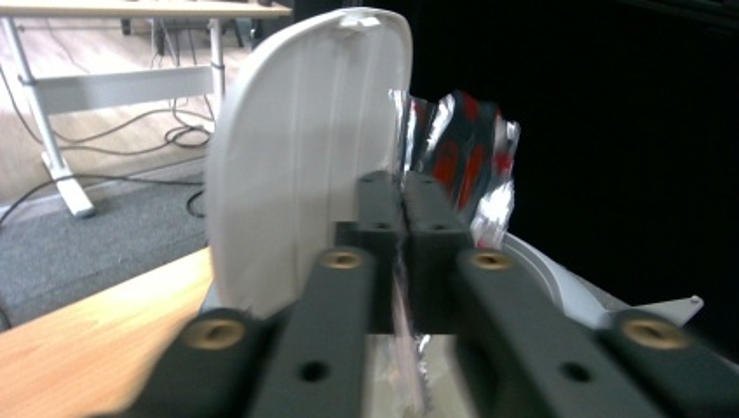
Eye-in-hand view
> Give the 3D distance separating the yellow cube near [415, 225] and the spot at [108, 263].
not visible
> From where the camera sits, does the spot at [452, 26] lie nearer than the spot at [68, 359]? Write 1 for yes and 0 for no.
0
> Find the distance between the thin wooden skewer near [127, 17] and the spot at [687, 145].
no thin wooden skewer visible
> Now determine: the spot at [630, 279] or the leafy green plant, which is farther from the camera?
leafy green plant not found
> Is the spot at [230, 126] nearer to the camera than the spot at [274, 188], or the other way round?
the spot at [230, 126]
